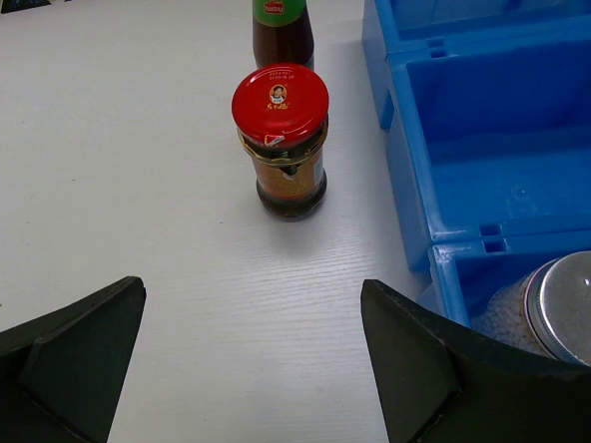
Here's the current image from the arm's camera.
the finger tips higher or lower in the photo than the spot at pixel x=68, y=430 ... higher
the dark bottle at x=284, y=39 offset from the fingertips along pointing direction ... 23.6 centimeters
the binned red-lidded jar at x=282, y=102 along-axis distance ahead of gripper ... 15.5 centimeters
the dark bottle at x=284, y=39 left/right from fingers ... right 1.9 centimeters
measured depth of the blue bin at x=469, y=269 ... 25.0 centimeters
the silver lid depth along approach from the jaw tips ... 1.7 centimeters
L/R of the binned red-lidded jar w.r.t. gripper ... right
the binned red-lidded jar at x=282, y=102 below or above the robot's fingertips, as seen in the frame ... above
